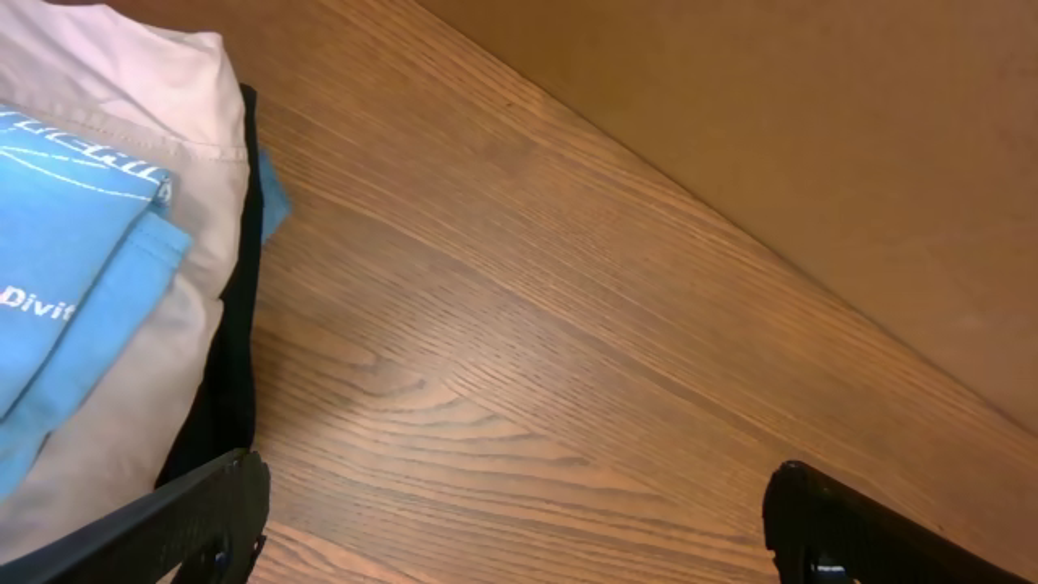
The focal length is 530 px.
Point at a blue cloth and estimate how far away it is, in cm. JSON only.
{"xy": [120, 300], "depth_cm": 20.9}
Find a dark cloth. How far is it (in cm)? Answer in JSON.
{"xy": [218, 430], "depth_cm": 28.1}
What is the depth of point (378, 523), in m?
0.359
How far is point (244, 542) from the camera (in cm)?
8.8
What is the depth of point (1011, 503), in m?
0.603
